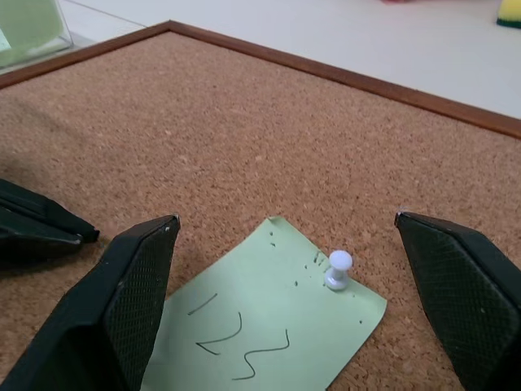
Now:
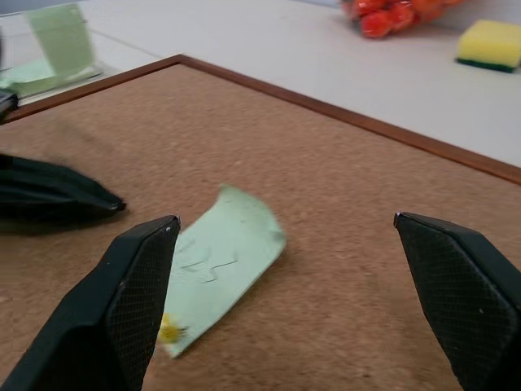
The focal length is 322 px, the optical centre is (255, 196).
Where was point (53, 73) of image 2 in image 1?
[10, 46]
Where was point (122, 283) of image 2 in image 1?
on the gripper
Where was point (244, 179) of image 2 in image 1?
[271, 182]
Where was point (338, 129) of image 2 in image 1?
[384, 108]
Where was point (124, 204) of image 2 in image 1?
[97, 232]
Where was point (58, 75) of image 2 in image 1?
[16, 48]
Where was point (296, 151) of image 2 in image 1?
[336, 139]
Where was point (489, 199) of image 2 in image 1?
out of view
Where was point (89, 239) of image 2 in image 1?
[44, 288]
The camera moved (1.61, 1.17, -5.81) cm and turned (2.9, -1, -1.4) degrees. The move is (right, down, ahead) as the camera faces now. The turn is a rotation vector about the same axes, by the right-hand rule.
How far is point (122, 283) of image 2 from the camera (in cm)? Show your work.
Match in image 1: it moves with the camera, so can't triangulate
Depth by eye ≈ 6.2 cm
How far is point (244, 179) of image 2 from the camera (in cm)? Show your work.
Match in image 1: (271, 182)
Lens distortion: small
With the camera's turn undone = (271, 182) rotated by (-2.9, 1, 1.4) degrees = (277, 199)
Shift in x = 277 - 244 = 33 px
Pixels from centre = 277 - 255 = 22 px
Depth = (focal length * move right - pixels from centre * move ahead) / shift = (322 * 1.61 - 22 * (-5.81)) / 33 = (518.42 - (-127.82)) / 33 = 646.24 / 33 = 19.6 cm
